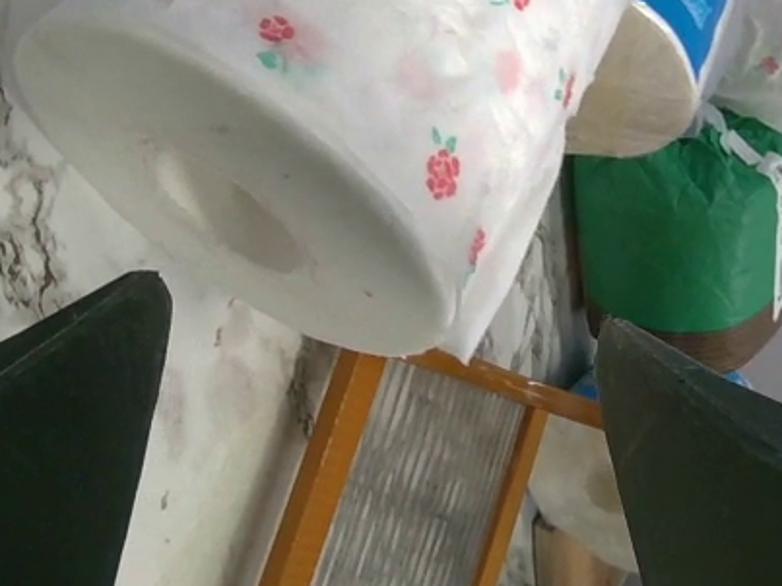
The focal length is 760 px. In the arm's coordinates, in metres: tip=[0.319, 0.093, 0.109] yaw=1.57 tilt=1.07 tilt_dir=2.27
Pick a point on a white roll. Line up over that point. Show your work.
White roll: pixel (325, 65)
Going straight down, the gripper lands at: (88, 257)
Error right in the picture ~ -0.010 m, after correcting for the viewing angle (in raw pixels, the point is right of the landing spot)
Error up in the picture ~ 0.053 m
Picture right, in the arm's axes = (cos(yaw), sin(yaw)) = (cos(1.57), sin(1.57)) = (0.001, 1.000)
Picture up, in the arm's axes = (-sin(yaw), cos(yaw)) = (-1.000, 0.001)
Move = error right * picture right + error up * picture up = -0.010 * (0.001, 1.000) + 0.053 * (-1.000, 0.001) = (-0.053, -0.010) m
New position = tip + move = (0.319, 0.093) + (-0.053, -0.010) = (0.266, 0.083) m
Distance to move = sqrt((-0.053)**2 + (-0.010)**2) = 0.054 m
Already lined up (within 0.02 m)? 0.054 >= 0.02, so no
